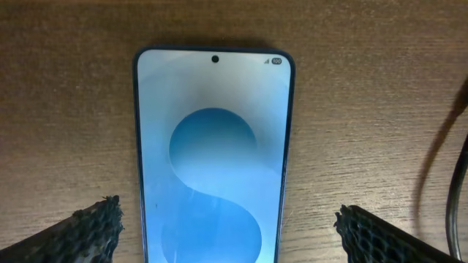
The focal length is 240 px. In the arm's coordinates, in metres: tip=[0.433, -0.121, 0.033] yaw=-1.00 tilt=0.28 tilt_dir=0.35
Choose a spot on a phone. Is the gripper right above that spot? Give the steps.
Phone: at (213, 92)
Spot straight below the gripper: (228, 183)
Gap right in the image ~ -0.007 m
Gap up in the image ~ 0.048 m
Image right, in the arm's axes = (cos(yaw), sin(yaw)) = (cos(-1.00), sin(-1.00)) = (0.540, -0.841)
Image up, in the arm's axes = (-sin(yaw), cos(yaw)) = (0.841, 0.540)
Move = gap right * image right + gap up * image up = -0.007 * (0.540, -0.841) + 0.048 * (0.841, 0.540) = (0.037, 0.032) m
Target = tip + move = (0.433, -0.121) + (0.037, 0.032) = (0.470, -0.089) m
Distance to move = sqrt(0.037**2 + 0.032**2) = 0.049 m
Lined up (within 0.02 m)? 0.049 >= 0.02, so no
